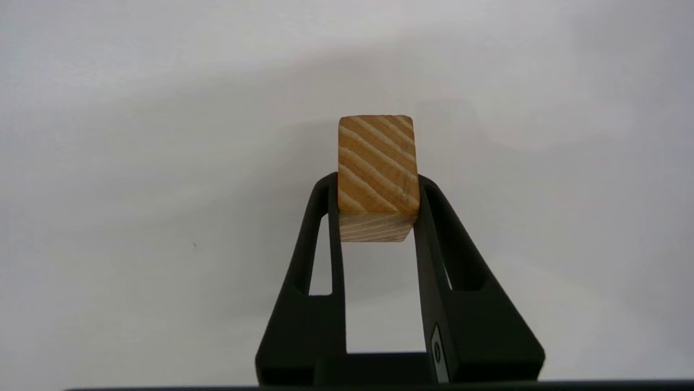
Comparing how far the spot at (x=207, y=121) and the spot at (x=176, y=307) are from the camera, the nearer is the spot at (x=207, y=121).
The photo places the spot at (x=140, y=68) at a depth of 15.4 cm.
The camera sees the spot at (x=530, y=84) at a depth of 16.2 cm.
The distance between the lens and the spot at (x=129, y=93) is 15.8 cm.
